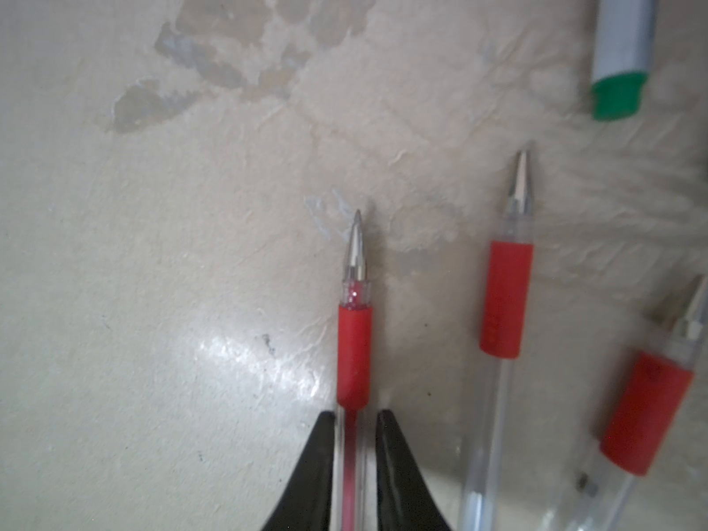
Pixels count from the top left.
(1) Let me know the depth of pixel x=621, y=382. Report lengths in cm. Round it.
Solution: 9
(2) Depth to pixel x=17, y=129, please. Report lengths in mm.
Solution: 110
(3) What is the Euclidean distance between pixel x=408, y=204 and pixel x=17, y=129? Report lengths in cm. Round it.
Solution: 14
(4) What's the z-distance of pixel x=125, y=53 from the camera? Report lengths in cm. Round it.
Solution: 10
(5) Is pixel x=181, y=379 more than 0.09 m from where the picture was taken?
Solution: yes
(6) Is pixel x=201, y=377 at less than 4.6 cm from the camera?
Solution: no
